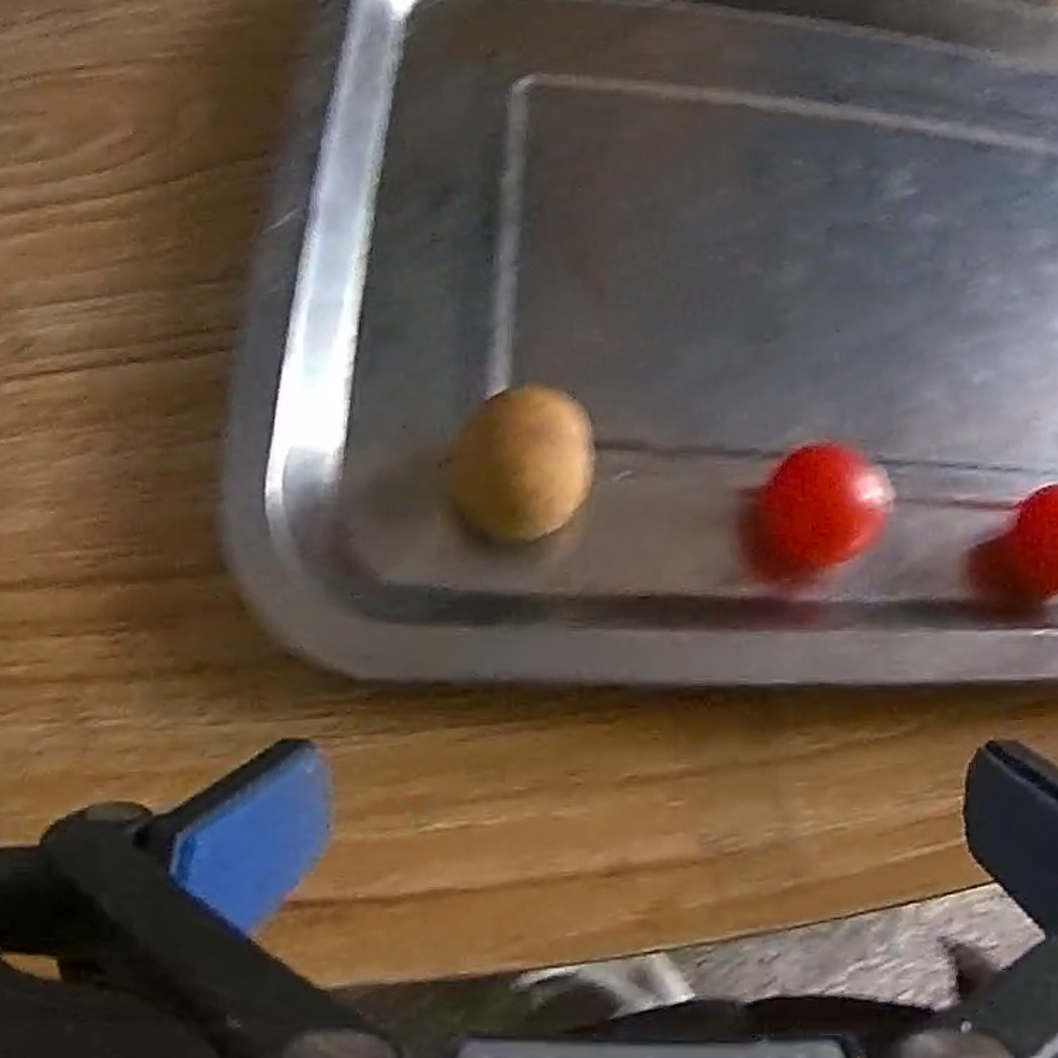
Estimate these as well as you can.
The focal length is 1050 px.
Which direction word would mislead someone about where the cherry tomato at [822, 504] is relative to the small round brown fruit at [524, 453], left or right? Left
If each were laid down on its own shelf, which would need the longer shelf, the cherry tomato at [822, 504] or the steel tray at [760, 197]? The steel tray
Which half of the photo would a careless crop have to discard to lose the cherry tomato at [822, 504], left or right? Right
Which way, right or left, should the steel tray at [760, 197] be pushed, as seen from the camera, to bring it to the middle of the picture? Left
